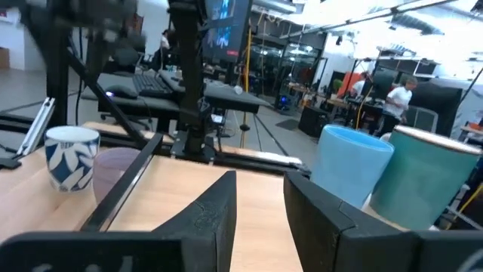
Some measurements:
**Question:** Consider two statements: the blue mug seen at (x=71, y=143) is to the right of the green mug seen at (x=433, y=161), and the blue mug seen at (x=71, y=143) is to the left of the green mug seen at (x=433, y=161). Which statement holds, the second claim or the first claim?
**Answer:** the second claim

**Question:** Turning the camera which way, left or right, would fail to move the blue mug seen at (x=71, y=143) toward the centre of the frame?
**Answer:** right

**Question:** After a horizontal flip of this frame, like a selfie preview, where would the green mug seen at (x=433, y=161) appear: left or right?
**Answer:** left

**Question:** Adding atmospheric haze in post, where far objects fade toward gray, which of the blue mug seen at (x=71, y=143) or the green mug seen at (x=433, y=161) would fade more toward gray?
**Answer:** the blue mug

